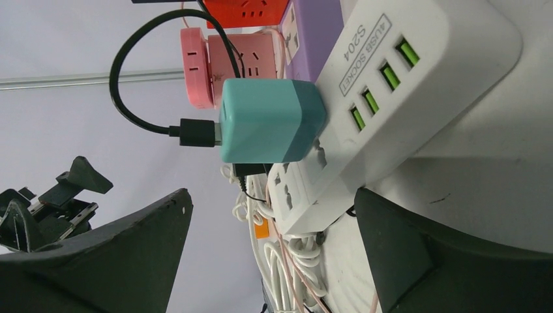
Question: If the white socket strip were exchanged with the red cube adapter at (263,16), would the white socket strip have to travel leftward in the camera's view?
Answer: yes

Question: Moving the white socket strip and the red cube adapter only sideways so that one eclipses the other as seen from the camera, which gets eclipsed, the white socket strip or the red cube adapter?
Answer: the red cube adapter

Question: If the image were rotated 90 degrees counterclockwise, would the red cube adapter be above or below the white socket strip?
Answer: below

